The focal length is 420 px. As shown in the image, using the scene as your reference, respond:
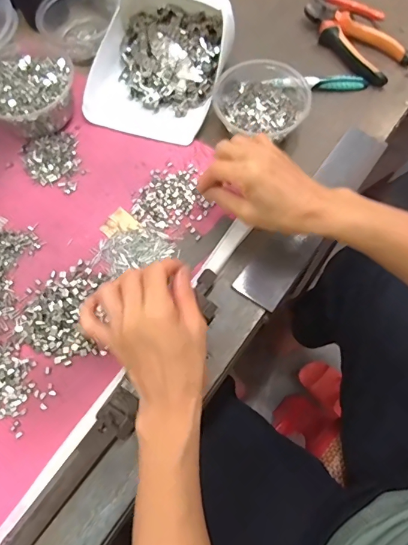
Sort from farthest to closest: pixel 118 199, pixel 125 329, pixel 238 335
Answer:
pixel 118 199, pixel 238 335, pixel 125 329

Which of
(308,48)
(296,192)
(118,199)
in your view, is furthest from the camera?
(308,48)

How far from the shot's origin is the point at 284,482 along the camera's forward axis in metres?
0.565

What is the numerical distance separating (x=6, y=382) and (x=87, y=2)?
0.518 m

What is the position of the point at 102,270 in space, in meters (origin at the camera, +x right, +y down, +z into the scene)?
(-0.107, -0.003, 0.435)

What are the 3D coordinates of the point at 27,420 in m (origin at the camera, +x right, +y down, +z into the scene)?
(-0.164, 0.136, 0.386)

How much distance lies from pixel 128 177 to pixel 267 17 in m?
0.331

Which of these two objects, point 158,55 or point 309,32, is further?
point 309,32

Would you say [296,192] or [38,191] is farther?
[38,191]

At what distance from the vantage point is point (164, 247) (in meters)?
0.444

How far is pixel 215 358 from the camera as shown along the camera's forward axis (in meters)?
0.419

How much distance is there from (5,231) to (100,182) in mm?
117

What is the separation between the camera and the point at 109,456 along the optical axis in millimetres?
380

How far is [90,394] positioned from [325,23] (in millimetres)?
530

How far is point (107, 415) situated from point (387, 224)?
0.970 feet

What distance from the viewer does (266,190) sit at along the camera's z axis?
1.205 ft

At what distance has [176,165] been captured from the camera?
0.482 m

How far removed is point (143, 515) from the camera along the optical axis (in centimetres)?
31.5

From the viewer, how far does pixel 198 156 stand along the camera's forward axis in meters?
0.485

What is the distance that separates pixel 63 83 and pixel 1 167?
125mm

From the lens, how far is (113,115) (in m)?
0.507

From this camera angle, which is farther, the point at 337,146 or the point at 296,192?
the point at 337,146

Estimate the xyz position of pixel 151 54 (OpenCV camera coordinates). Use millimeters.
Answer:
(-64, -264, 497)
